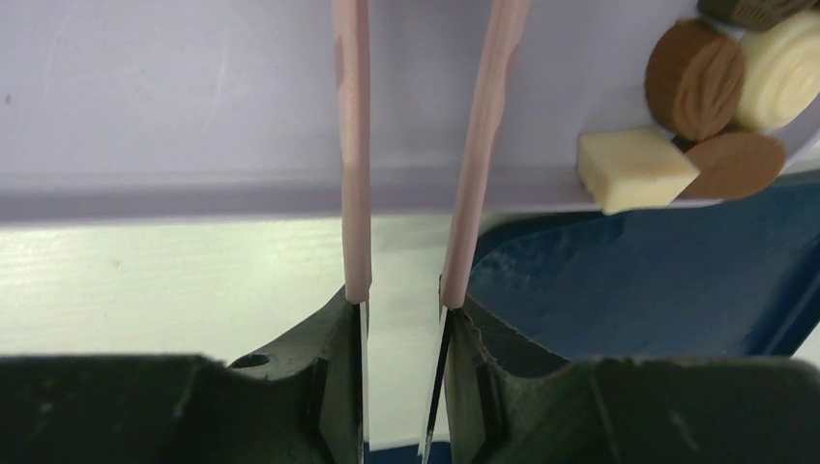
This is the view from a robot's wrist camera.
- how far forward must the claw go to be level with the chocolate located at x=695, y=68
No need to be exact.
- 3 centimeters
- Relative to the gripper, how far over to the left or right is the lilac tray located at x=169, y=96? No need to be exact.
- 7 centimeters left
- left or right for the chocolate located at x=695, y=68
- right
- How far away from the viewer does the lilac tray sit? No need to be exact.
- 12 centimeters
